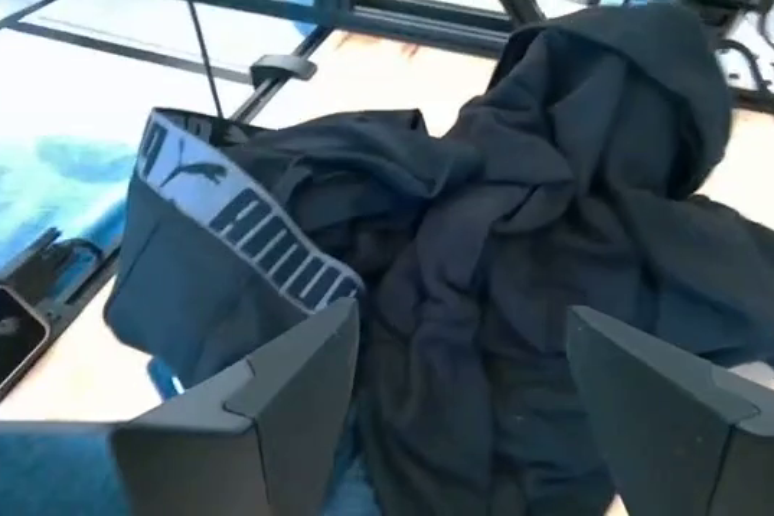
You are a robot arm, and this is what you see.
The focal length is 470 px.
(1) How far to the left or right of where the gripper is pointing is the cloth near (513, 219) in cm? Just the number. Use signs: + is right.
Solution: +3.3
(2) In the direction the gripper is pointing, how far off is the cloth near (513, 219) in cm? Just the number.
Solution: 10.6
